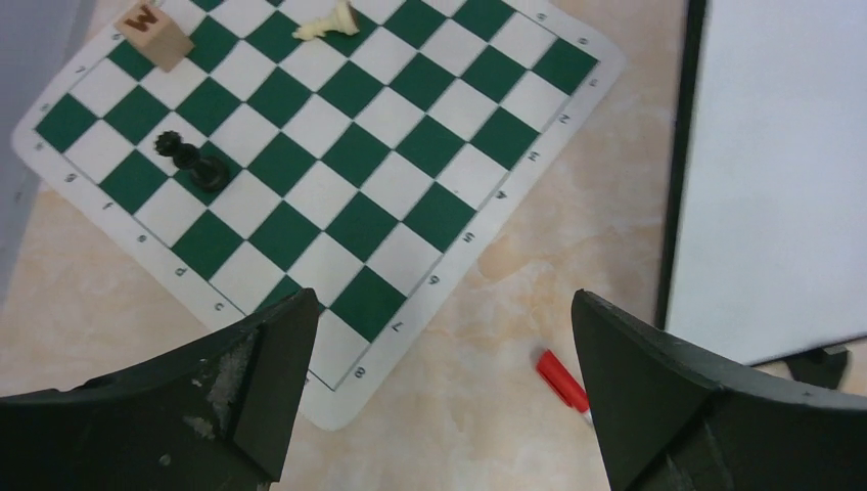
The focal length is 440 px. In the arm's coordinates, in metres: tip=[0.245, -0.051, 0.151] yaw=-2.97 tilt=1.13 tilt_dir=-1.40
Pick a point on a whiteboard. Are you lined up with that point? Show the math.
Whiteboard: pixel (769, 271)
Where the gripper would land if lowered straight down: (441, 332)
Error right in the picture ≈ 0.160 m
Error up in the picture ≈ 0.023 m
Picture right, in the arm's axes = (cos(yaw), sin(yaw)) = (cos(-2.97), sin(-2.97)) = (-0.985, -0.171)
Picture up, in the arm's axes = (-sin(yaw), cos(yaw)) = (0.171, -0.985)
Move = error right × picture right + error up × picture up = 0.160 × (-0.985, -0.171) + 0.023 × (0.171, -0.985) = (-0.154, -0.050) m
New position = tip + move = (0.245, -0.051) + (-0.154, -0.050) = (0.091, -0.101) m
Length of the move = √((-0.154)² + (-0.050)²) = 0.162 m
Lined up (within 0.02 m)? 0.162 ≥ 0.02, so no
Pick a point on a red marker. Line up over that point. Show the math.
Red marker: pixel (552, 370)
Where the gripper would land if lowered straight down: (441, 332)
Error right in the picture ≈ 0.067 m
Error up in the picture ≈ -0.024 m
Picture right, in the arm's axes = (cos(yaw), sin(yaw)) = (cos(-2.97), sin(-2.97)) = (-0.985, -0.171)
Picture up, in the arm's axes = (-sin(yaw), cos(yaw)) = (0.171, -0.985)
Move = error right × picture right + error up × picture up = 0.067 × (-0.985, -0.171) + (-0.024) × (0.171, -0.985) = (-0.070, 0.012) m
New position = tip + move = (0.245, -0.051) + (-0.070, 0.012) = (0.175, -0.039) m
Length of the move = √((-0.070)² + 0.012²) = 0.071 m
Lined up before the move (within 0.02 m)? 0.071 ≥ 0.02, so no
